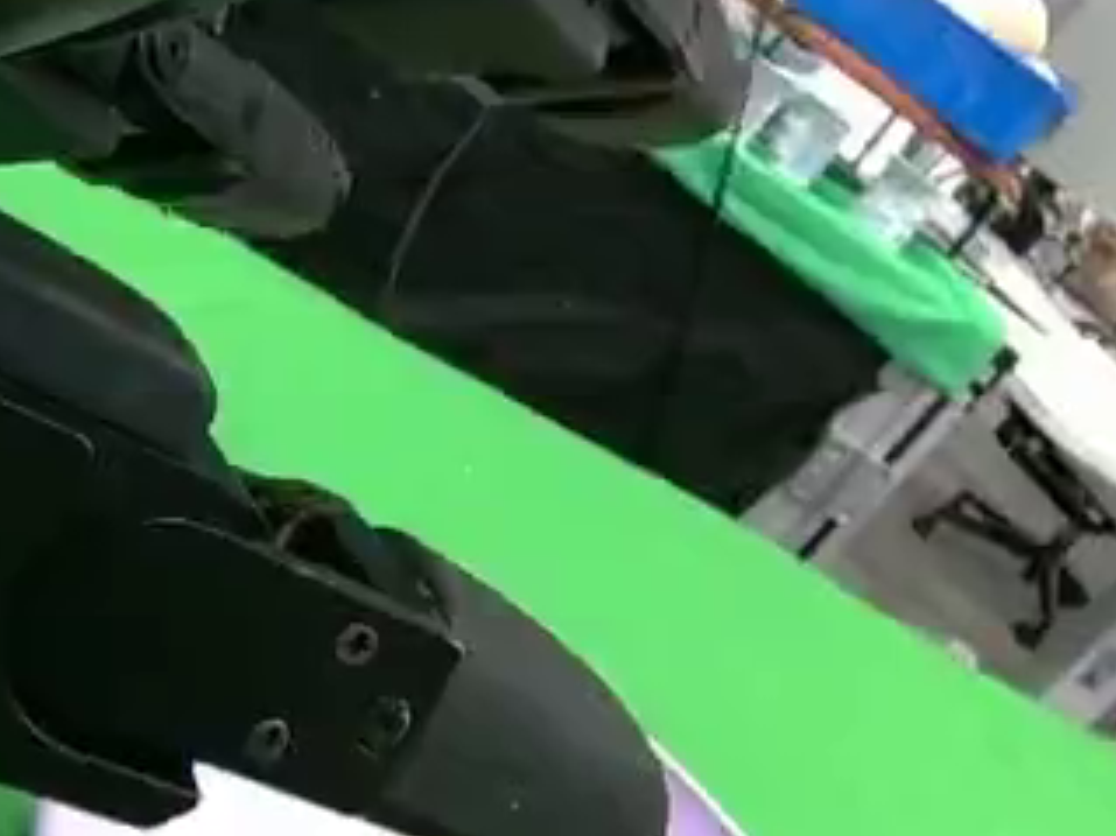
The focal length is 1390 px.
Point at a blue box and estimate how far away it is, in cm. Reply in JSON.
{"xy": [974, 82], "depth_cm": 109.5}
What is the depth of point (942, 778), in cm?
51.3
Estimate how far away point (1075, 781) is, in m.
0.597
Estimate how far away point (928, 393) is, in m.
1.065
